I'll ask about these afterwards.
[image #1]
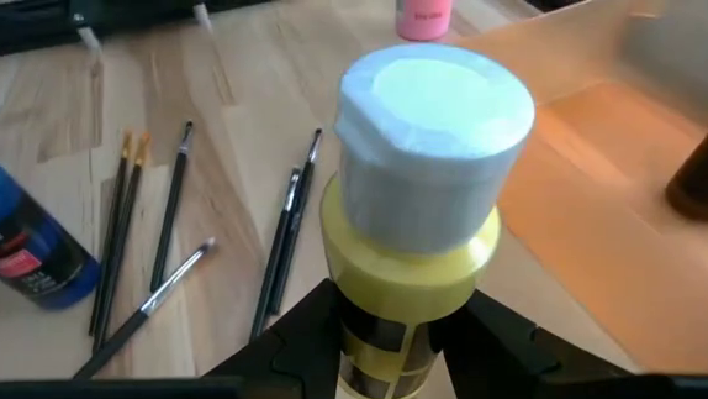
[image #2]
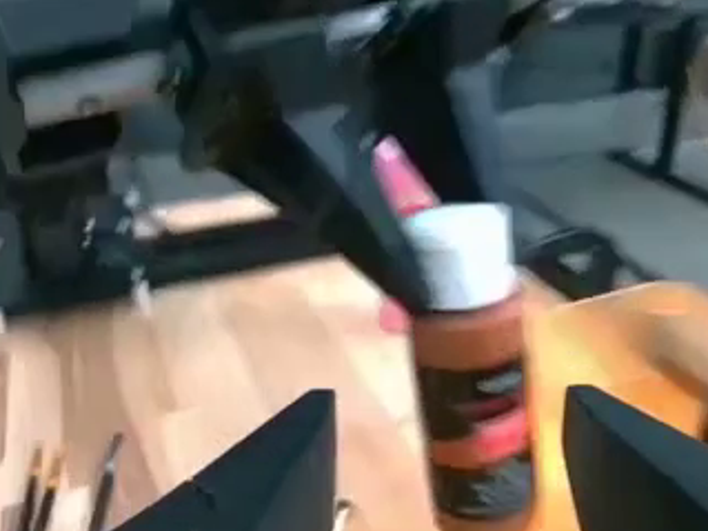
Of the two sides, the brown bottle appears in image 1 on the right.
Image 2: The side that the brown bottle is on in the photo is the right.
